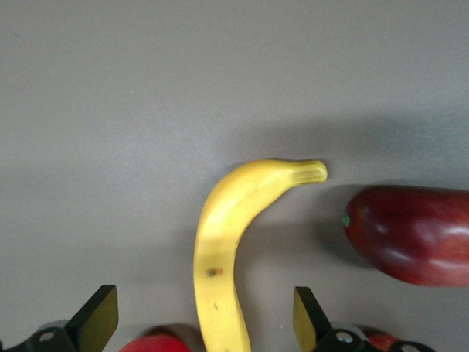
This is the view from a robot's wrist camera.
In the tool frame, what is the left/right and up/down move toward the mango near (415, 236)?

Right: 12.3 centimeters, up: 3.3 centimeters.

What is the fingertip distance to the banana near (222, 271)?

~5.6 centimeters.

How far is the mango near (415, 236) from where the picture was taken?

~17.6 centimeters.

